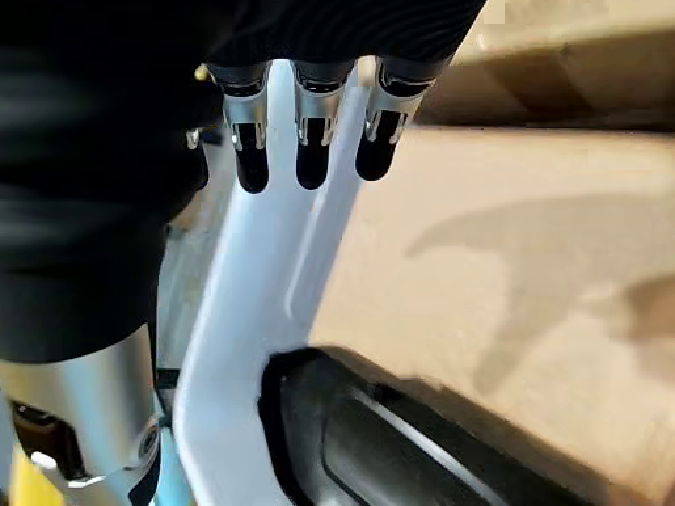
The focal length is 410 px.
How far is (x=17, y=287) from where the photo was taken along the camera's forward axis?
0.054 metres

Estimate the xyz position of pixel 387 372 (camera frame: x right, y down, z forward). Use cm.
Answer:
(3.4, 8.4, 29.5)

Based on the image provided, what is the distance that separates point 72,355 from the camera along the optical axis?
0.064 metres

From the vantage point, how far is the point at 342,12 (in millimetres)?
72

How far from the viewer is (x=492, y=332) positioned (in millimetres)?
247

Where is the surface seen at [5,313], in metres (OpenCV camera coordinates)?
(-0.048, 0.009, 0.056)

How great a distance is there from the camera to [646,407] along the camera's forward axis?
7.51 inches

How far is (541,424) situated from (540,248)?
0.090m

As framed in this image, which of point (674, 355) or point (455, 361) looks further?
point (455, 361)

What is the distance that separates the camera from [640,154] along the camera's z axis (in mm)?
205

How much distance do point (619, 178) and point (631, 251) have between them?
0.113ft

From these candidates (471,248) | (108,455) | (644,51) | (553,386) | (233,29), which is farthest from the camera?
(471,248)

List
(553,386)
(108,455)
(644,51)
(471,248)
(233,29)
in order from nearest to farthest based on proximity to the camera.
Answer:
1. (233,29)
2. (108,455)
3. (644,51)
4. (553,386)
5. (471,248)

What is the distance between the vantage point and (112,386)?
7.2 centimetres

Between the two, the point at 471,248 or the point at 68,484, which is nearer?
the point at 68,484

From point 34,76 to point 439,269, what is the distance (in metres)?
0.259

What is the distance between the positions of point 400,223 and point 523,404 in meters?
0.139

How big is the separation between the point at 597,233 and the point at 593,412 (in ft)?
0.275

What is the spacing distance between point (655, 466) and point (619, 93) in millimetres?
166

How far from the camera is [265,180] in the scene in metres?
0.168

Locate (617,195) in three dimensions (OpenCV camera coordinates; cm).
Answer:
(13.1, -2.7, 21.0)

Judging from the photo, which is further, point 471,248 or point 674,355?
point 471,248

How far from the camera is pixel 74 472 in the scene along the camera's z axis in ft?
0.260
